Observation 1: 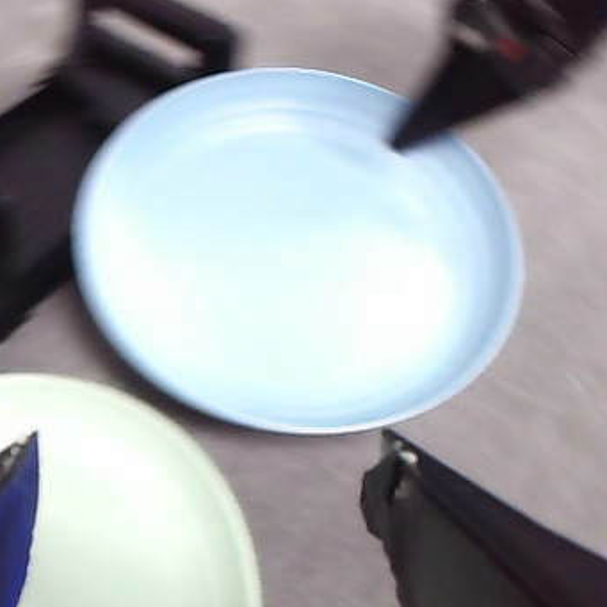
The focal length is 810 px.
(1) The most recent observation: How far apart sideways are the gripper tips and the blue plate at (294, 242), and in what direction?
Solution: It's 47 mm to the right.
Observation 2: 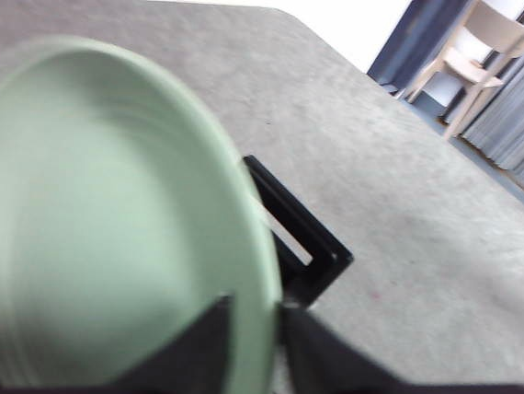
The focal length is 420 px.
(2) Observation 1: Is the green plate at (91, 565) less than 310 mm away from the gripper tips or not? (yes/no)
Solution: yes
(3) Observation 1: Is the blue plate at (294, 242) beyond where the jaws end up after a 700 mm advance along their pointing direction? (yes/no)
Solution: no
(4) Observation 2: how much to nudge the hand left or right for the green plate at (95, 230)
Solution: Roughly 64 mm to the left.
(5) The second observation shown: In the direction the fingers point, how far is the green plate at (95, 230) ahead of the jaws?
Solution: Looks like 40 mm.
